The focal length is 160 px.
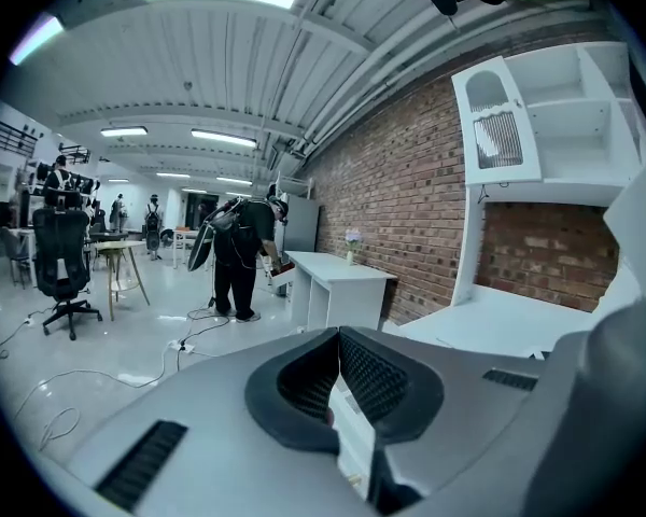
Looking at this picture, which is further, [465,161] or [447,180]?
[447,180]

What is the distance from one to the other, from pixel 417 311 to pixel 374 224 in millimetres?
837

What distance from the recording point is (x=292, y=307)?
1.721 metres

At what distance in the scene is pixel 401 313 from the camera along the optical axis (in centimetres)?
112.3

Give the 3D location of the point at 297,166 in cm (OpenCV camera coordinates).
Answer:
(-63.6, -222.2, 359.7)

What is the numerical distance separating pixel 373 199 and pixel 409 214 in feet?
1.521

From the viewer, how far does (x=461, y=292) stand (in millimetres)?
564

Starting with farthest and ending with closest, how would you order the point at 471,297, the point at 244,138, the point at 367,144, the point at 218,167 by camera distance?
1. the point at 218,167
2. the point at 244,138
3. the point at 367,144
4. the point at 471,297

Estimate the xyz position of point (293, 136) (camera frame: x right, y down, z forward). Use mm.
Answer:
(-565, -2193, 2490)

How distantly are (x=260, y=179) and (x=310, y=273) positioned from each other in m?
4.420

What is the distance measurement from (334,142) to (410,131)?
1.555 m

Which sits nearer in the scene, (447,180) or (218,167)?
(447,180)

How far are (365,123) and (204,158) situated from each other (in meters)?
4.139

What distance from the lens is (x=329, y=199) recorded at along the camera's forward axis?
2.263 metres

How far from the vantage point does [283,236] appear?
7.476 feet

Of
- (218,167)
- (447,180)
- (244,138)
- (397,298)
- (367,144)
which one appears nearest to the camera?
(447,180)

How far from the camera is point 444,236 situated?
858 millimetres

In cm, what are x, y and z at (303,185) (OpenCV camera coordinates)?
(-38.8, -137.1, 290.5)

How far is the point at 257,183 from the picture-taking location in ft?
14.379

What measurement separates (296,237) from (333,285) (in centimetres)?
154.8

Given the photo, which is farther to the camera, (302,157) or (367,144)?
(302,157)

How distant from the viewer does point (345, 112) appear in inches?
61.13

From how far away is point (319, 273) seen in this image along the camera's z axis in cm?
106.5
